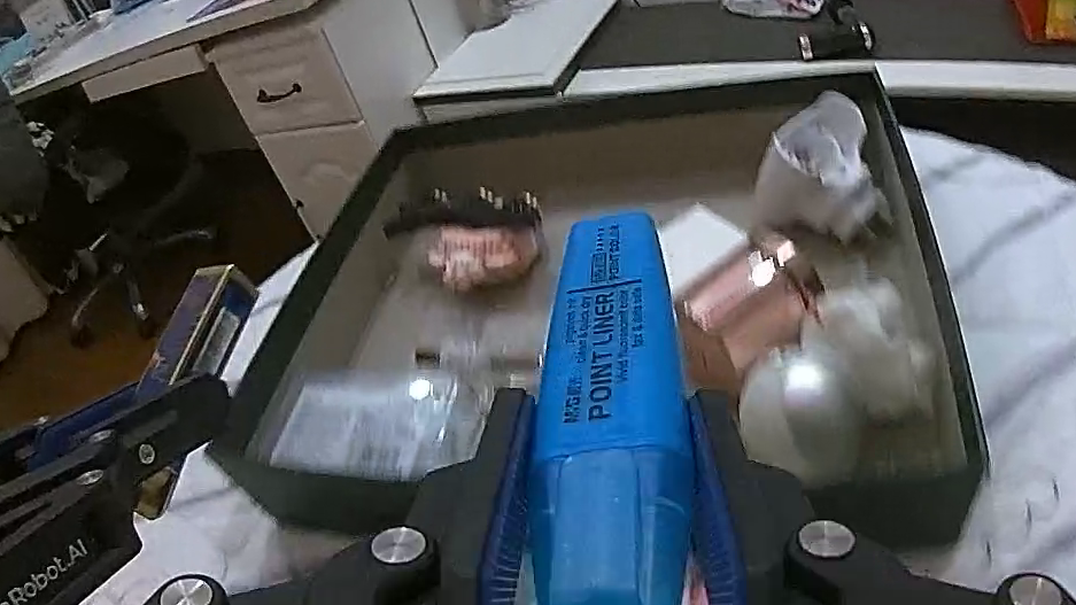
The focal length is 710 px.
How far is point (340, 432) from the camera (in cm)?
26.5
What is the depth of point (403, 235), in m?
0.407
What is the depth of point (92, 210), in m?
1.548
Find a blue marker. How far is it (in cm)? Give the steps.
Pixel: (614, 451)
Endpoints: (534, 436), (689, 436)
Size in the image = 689 - 534 = 155 px
True size ≈ 2.3 cm
Distance from the camera = focal length * true size / size in the image = 710 * 2.3 / 155 = 10.5 cm
